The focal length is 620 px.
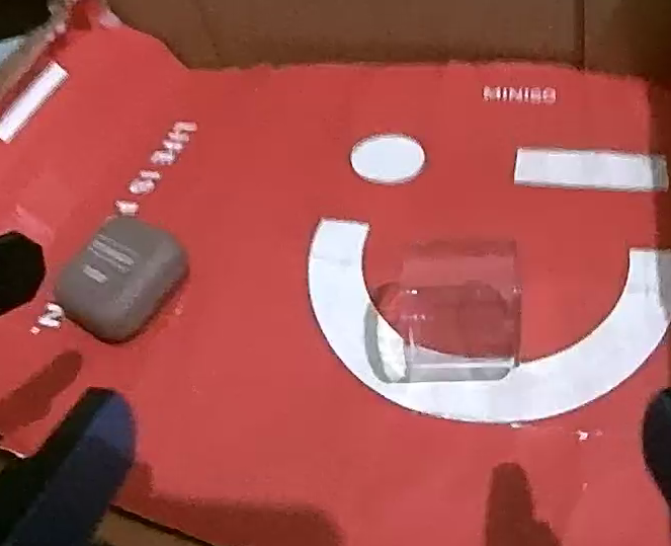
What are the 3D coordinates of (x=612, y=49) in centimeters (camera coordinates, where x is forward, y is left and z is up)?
(26.2, -13.3, 10.6)

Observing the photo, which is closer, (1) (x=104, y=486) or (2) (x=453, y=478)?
(1) (x=104, y=486)

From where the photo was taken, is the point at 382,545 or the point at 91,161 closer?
the point at 382,545

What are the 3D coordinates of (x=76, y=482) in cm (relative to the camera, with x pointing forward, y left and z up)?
(8.9, 4.1, -3.4)

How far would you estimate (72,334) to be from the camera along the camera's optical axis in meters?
0.23

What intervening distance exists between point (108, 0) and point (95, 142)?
0.10 meters

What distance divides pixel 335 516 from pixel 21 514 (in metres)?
0.11

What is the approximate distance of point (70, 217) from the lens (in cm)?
28.6

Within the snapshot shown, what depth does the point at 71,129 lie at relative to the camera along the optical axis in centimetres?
30.8

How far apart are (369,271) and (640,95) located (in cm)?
15.9

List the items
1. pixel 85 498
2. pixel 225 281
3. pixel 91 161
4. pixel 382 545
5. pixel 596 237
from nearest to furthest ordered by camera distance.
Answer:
pixel 85 498 < pixel 382 545 < pixel 596 237 < pixel 225 281 < pixel 91 161

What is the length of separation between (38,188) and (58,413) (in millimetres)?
131

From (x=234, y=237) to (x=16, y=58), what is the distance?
0.552 ft

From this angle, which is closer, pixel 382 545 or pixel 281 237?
pixel 382 545

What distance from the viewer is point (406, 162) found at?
26.2cm

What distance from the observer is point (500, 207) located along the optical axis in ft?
0.78

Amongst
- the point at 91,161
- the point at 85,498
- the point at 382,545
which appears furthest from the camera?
the point at 91,161

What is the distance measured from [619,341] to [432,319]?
0.06 m

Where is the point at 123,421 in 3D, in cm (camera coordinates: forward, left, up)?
(10.9, 3.9, -2.8)

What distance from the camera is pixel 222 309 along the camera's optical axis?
0.746 ft

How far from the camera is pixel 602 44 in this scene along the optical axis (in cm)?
26.2

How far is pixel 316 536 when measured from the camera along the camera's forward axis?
165 millimetres

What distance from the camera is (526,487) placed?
0.16 meters
